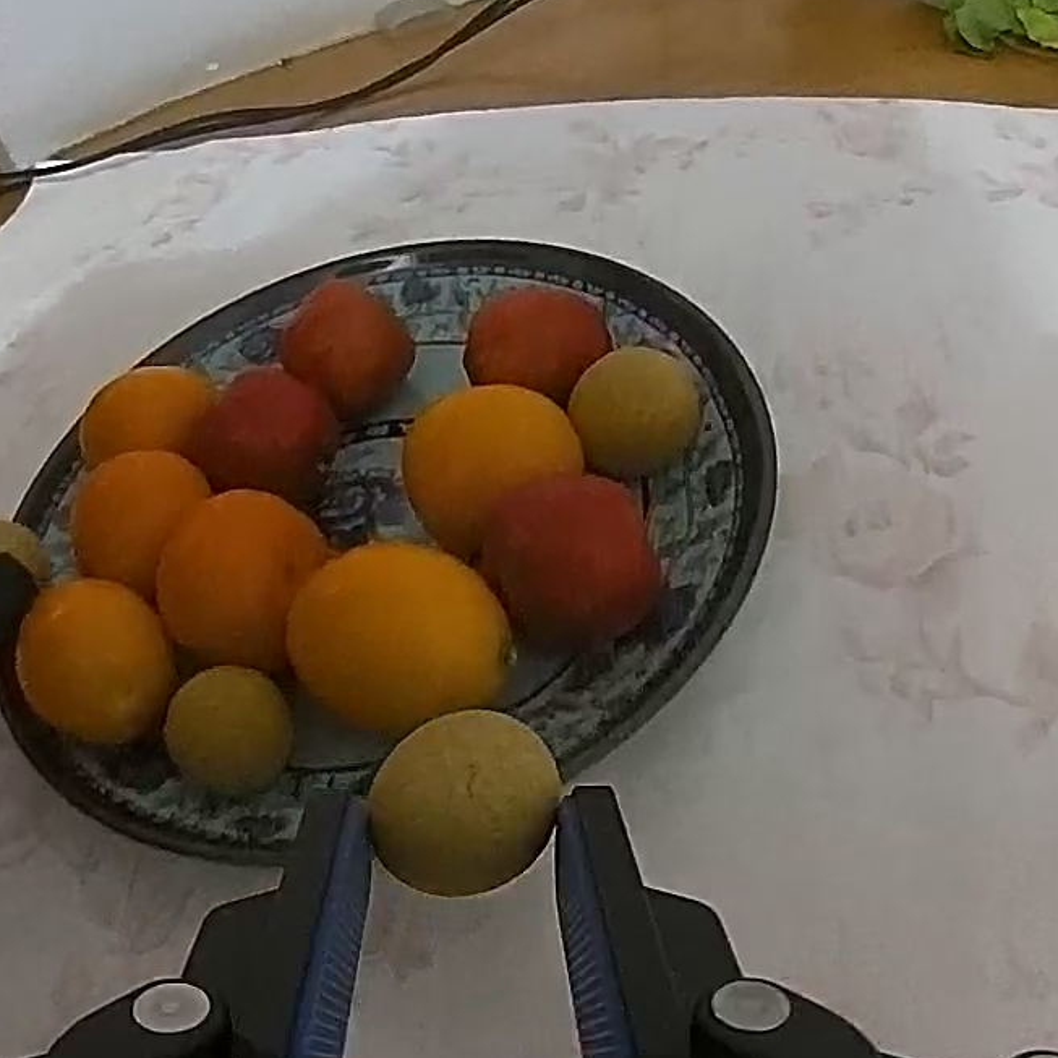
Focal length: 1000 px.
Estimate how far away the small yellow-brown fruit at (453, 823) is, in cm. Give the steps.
True size ≈ 2.4 cm
Edge pixels: (420, 890), (507, 717)
Apparent size = sqrt((507 - 420)^2 + (890 - 717)^2) = 194 px
Distance from the camera = focal length * true size / apparent size = 1000 * 2.4 / 194 = 12.4 cm
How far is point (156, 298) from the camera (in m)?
0.326
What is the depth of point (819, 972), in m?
0.142
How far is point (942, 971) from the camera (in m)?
0.136
